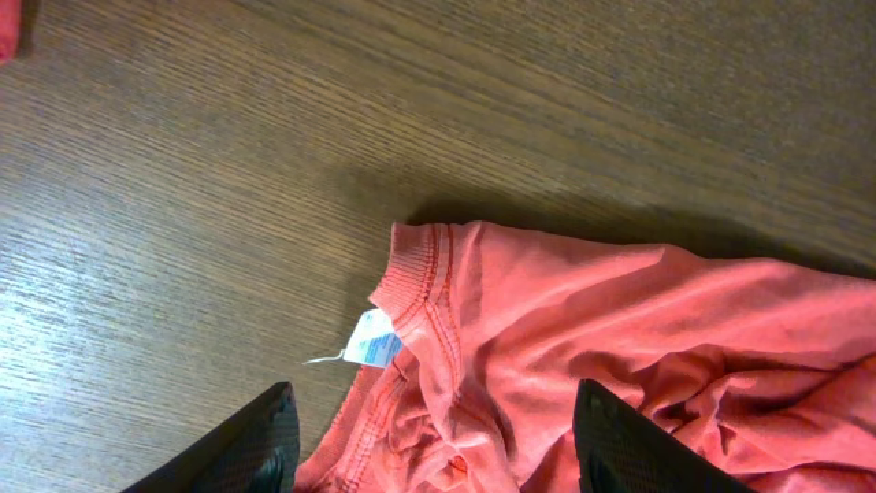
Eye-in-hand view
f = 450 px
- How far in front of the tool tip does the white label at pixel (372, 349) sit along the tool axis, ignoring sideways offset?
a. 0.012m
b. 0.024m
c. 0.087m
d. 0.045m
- c
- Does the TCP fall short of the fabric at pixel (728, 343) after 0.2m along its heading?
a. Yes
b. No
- b
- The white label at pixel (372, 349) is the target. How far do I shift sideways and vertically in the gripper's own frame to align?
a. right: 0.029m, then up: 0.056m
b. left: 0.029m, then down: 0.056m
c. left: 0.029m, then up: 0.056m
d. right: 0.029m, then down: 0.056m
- b
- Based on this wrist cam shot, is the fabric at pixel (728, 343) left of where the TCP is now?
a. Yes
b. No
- b
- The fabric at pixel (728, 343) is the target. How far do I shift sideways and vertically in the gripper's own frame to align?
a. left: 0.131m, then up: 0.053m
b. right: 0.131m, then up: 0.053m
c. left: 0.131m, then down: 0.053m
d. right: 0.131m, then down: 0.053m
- d
